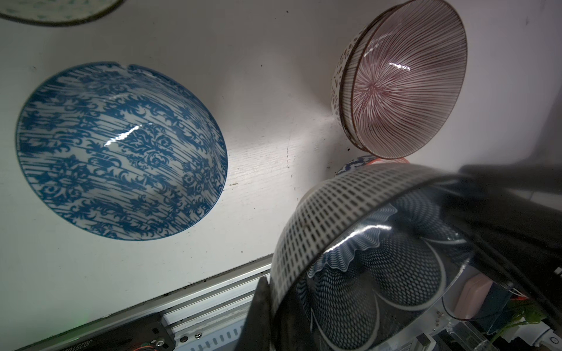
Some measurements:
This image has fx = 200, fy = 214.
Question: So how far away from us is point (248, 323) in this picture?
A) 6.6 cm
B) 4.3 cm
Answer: A

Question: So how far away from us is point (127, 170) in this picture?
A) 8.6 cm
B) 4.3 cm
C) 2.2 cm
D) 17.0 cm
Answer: D

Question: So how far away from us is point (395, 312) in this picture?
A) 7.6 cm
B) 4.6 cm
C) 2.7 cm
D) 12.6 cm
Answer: D

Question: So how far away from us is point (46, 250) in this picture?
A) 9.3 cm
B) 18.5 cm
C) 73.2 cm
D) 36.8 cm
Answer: B

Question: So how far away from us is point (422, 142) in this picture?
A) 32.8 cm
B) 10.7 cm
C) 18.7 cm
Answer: C

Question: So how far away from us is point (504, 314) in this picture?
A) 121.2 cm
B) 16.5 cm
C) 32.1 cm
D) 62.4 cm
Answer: D

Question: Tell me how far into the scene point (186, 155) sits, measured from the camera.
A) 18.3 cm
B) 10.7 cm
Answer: A

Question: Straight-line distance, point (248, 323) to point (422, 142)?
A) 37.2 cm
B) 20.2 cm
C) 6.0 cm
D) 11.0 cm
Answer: B

